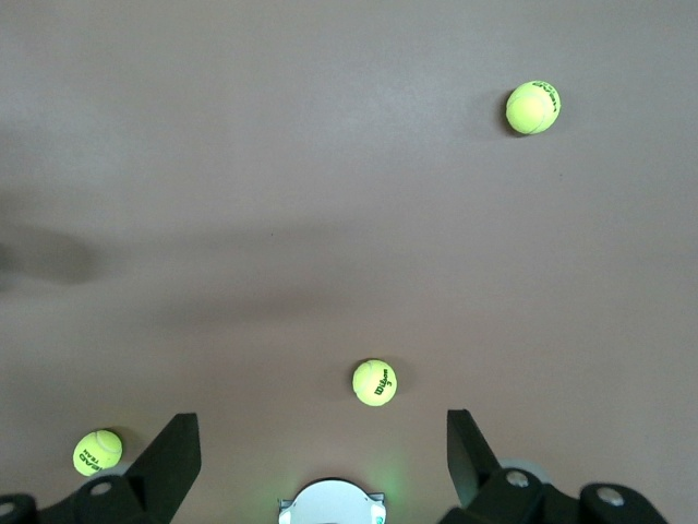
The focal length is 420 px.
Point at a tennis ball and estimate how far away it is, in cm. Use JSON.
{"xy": [534, 104], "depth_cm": 53.7}
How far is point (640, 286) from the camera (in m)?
0.654
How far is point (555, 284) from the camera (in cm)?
65.1
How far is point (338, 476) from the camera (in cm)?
74.1
